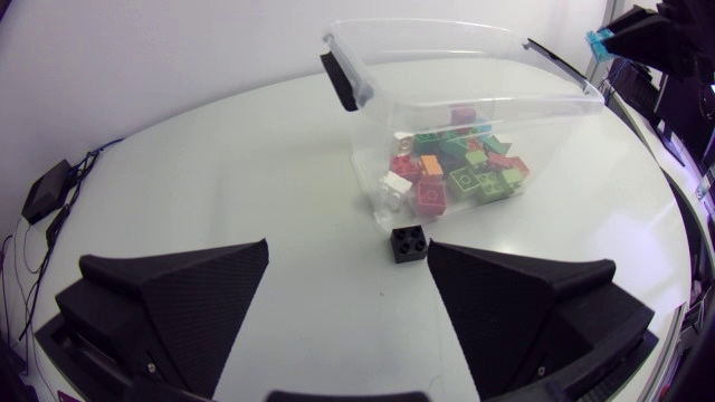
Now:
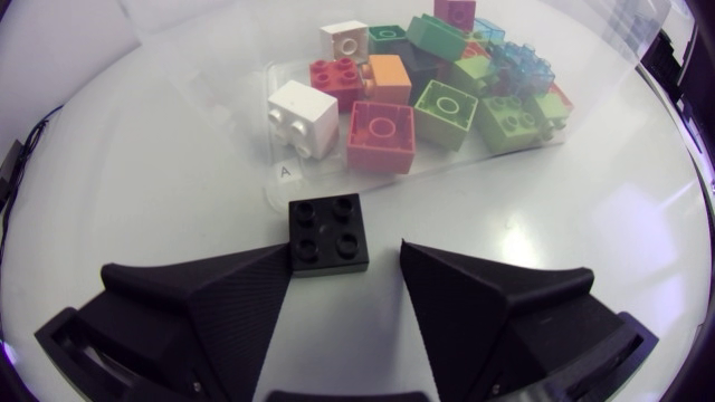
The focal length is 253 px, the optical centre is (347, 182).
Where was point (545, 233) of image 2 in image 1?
[509, 241]
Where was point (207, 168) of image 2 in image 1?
[335, 212]
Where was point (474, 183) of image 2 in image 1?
[471, 219]
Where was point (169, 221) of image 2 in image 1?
[316, 242]
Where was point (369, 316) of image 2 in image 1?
[431, 277]
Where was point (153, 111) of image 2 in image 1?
[269, 170]
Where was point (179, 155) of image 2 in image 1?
[311, 204]
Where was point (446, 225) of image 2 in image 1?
[459, 237]
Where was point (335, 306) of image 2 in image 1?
[416, 273]
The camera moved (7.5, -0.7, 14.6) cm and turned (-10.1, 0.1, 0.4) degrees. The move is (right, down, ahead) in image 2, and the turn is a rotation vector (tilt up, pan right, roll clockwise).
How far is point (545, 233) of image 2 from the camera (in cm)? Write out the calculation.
In image 1: (509, 241)
Lens distortion: too large to triangulate
Depth by eye ≈ 11.4 cm
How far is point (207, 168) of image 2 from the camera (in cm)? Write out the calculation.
In image 1: (335, 212)
Lens distortion: too large to triangulate
Depth by eye ≈ 14.3 cm
